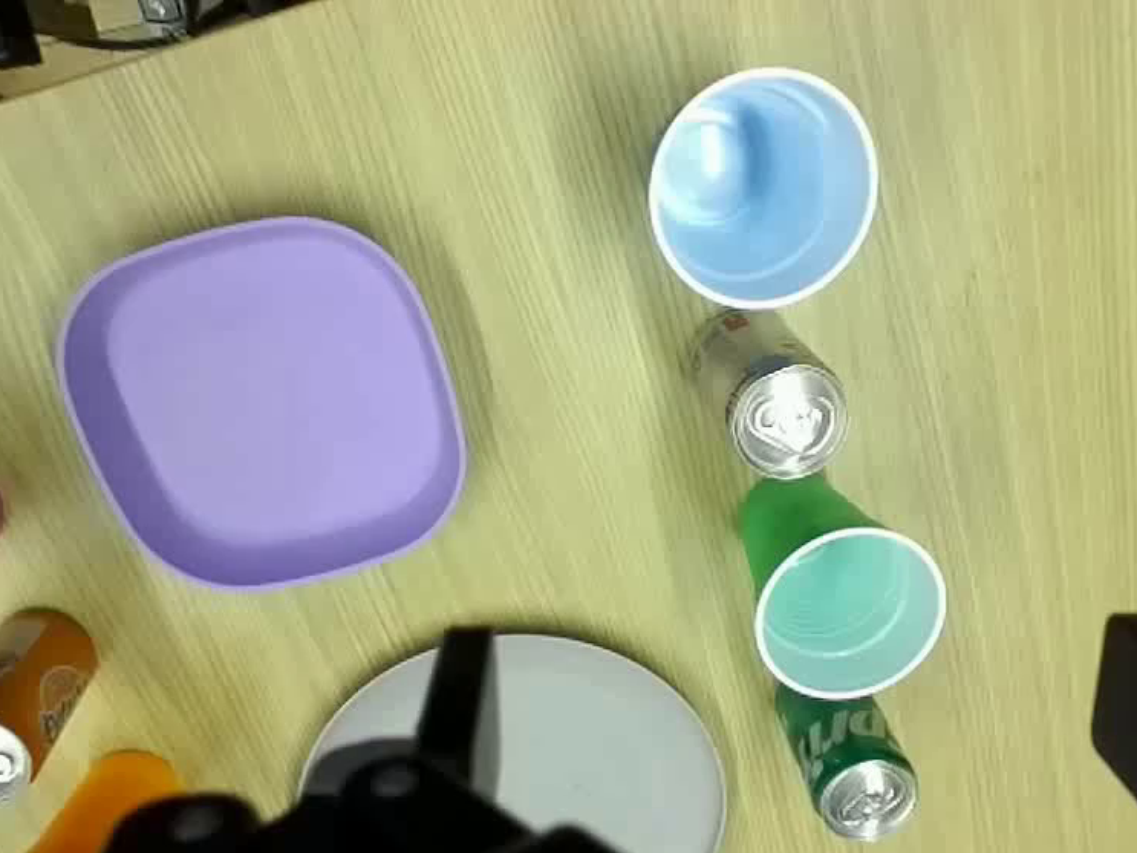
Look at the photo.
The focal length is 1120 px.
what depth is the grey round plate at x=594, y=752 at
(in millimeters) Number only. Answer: 690
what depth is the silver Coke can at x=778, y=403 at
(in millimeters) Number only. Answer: 498
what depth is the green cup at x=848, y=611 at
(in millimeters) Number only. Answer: 595
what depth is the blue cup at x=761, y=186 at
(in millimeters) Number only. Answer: 557
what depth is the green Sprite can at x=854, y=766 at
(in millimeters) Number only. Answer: 585
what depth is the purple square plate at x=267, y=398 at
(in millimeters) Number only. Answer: 581
